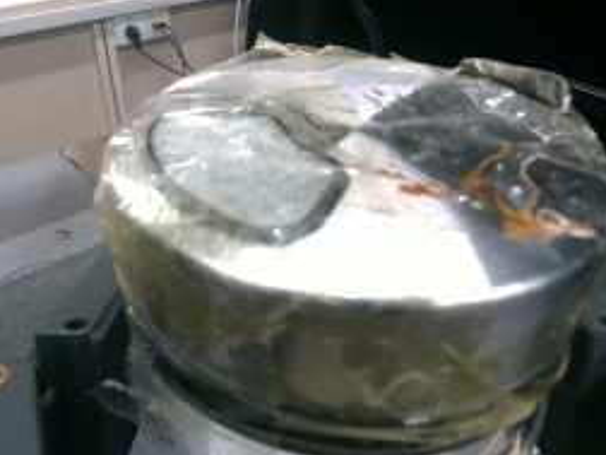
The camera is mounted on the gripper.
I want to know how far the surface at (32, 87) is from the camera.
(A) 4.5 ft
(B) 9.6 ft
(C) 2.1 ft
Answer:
A
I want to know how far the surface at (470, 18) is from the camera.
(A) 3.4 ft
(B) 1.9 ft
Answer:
A
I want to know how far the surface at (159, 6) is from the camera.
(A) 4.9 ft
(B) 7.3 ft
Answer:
A
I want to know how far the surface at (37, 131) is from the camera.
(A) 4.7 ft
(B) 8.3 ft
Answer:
A
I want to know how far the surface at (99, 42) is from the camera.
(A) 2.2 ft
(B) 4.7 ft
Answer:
B
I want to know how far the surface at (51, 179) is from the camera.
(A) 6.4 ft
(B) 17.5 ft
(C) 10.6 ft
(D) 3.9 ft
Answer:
A
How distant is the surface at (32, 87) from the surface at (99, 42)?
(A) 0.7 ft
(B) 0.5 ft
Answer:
A
